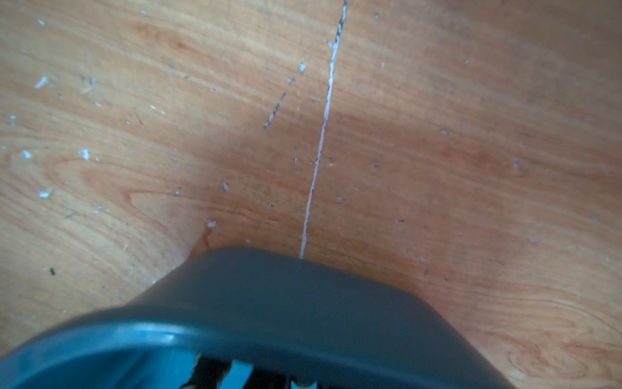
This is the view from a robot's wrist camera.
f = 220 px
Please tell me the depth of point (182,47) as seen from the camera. Its depth is about 9.6 cm.
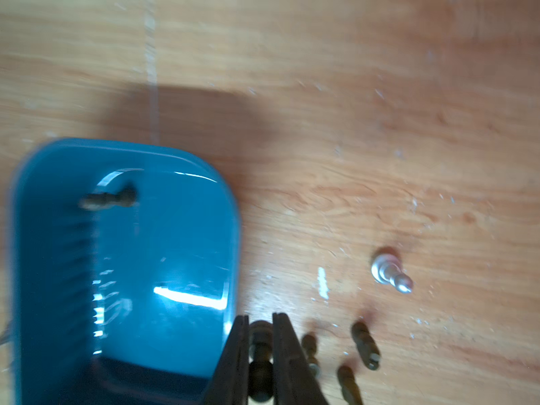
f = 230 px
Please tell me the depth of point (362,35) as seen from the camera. Its depth is about 18.8 cm.
